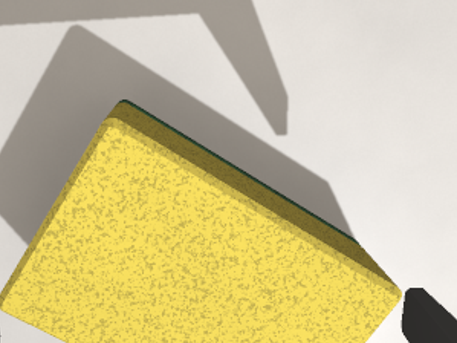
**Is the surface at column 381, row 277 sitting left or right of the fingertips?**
Right

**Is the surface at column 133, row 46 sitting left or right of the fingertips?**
Left

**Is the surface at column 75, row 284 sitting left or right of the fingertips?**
Left

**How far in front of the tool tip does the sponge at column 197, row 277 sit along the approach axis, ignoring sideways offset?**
Approximately 1.8 cm

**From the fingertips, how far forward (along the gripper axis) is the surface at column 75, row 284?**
Approximately 1.7 cm

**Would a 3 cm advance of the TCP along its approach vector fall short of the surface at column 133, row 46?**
Yes

